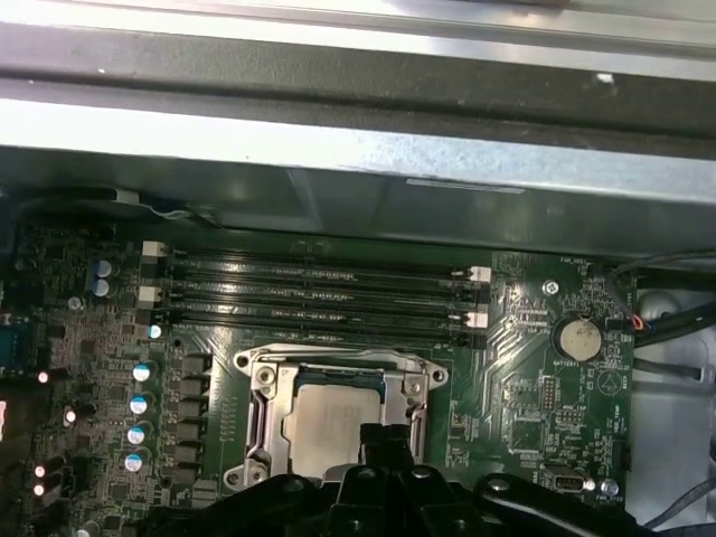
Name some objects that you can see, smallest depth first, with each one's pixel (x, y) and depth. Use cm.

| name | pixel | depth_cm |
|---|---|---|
| black cable | [691, 254] | 17.7 |
| cylindrical capacitor | [140, 404] | 20.1 |
| cylindrical capacitor | [49, 482] | 20.2 |
| cylindrical capacitor | [50, 465] | 20.2 |
| cylindrical capacitor | [142, 371] | 20.2 |
| cylindrical capacitor | [142, 431] | 20.2 |
| cylindrical capacitor | [84, 411] | 20.3 |
| cylindrical capacitor | [53, 375] | 20.3 |
| cylindrical capacitor | [103, 269] | 20.4 |
| cylindrical capacitor | [101, 288] | 20.4 |
| silver CPU processor | [310, 404] | 20.4 |
| cylindrical capacitor | [140, 457] | 20.5 |
| green motherboard | [138, 332] | 20.9 |
| black memory slot | [292, 312] | 21.2 |
| black memory slot | [379, 269] | 21.3 |
| black cable | [643, 339] | 22.6 |
| black cable | [690, 373] | 23.0 |

